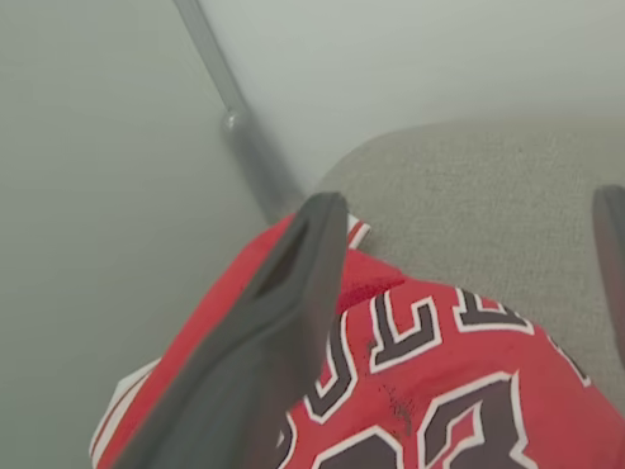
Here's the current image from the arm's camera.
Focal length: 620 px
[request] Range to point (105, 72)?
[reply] about 617 mm
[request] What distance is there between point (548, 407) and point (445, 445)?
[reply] about 36 mm
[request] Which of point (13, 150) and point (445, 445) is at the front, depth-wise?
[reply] point (445, 445)
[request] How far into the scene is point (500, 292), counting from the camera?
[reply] about 320 mm
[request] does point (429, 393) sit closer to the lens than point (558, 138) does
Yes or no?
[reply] yes
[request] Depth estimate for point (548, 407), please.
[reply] about 201 mm
